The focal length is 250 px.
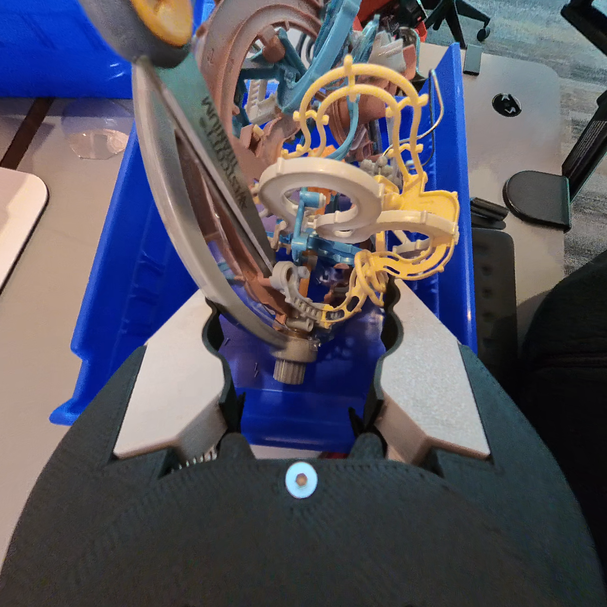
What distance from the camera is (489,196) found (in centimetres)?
27.5

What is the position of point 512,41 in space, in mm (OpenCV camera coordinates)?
(1361, -1707, 1660)

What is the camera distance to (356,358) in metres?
0.222

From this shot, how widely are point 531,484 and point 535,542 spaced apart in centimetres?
1.0

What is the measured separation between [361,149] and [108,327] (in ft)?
0.602

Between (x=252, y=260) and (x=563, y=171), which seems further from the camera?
(x=563, y=171)

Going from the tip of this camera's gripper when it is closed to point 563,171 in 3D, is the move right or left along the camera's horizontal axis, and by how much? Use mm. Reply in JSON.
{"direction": "right", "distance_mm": 303}

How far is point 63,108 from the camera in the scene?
0.289 metres

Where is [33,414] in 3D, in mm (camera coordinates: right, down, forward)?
(-230, 94, 216)

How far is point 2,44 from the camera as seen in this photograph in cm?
23.6

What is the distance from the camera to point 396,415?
0.066 m

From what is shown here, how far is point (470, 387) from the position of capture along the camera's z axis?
0.236ft

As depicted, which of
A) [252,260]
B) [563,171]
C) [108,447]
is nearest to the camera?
[108,447]

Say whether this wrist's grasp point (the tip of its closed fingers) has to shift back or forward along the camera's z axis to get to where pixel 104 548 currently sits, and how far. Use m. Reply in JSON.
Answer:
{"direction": "back", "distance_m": 0.110}

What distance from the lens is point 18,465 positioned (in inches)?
8.18

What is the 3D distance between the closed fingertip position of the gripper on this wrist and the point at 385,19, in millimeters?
1934

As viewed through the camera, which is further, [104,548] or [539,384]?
[539,384]

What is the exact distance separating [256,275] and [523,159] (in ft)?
1.152

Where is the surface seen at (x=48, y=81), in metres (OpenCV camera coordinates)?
(-0.272, -0.237, 0.272)

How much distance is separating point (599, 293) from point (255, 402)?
9.55 inches

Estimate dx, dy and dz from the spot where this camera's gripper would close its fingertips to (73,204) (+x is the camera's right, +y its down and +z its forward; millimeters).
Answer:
(-237, -86, 111)

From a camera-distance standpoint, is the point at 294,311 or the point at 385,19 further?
the point at 385,19

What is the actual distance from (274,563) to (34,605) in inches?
1.44

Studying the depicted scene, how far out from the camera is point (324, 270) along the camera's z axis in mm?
156

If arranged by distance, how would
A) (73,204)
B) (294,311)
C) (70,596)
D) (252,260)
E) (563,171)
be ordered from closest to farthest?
1. (70,596)
2. (252,260)
3. (294,311)
4. (73,204)
5. (563,171)

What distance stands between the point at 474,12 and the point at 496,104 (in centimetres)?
215.6

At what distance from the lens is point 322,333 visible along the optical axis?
0.156 meters
